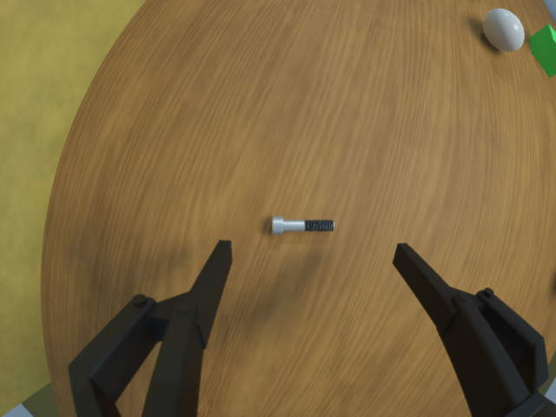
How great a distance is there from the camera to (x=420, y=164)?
0.154 meters

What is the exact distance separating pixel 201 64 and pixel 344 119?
0.120 m

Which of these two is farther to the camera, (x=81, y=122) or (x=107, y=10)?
(x=107, y=10)

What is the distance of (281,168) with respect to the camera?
0.156 metres

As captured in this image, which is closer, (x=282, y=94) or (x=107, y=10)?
(x=282, y=94)

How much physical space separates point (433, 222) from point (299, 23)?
197mm

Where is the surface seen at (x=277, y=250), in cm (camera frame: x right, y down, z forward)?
(0.0, 2.8, 15.5)

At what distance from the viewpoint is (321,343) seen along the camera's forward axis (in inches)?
6.04

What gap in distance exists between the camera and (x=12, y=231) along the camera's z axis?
0.174m

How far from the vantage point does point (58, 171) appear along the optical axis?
0.520ft

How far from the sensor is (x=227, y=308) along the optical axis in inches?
6.09

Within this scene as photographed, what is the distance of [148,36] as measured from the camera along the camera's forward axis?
0.523 ft

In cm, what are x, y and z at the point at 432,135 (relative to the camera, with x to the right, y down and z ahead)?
(12.3, -5.9, 15.5)

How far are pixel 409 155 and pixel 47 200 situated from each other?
0.453 m

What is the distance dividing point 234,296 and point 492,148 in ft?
0.856

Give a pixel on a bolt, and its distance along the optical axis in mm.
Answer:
(300, 225), 145 mm

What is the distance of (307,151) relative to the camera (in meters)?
0.156
